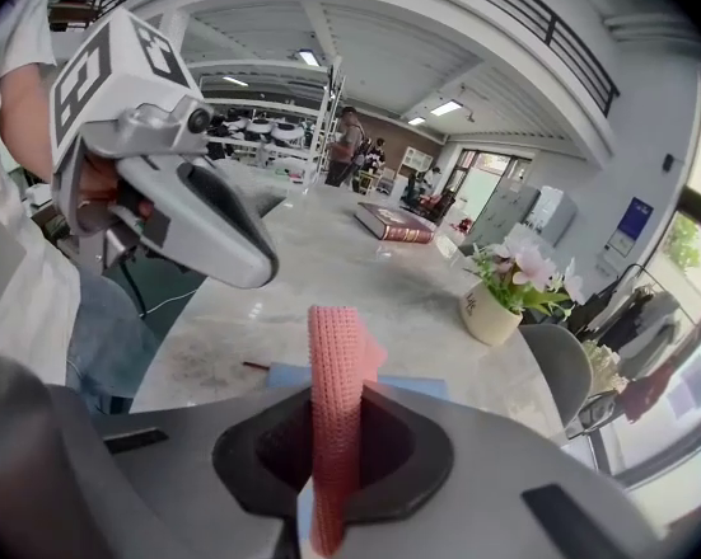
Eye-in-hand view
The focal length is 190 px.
further back: point (442, 183) or point (386, 366): Point (442, 183)
measured depth of point (440, 211): 472.5 cm
viewer distance to point (299, 127): 176.4 cm
point (425, 386) camera distance: 20.8 cm
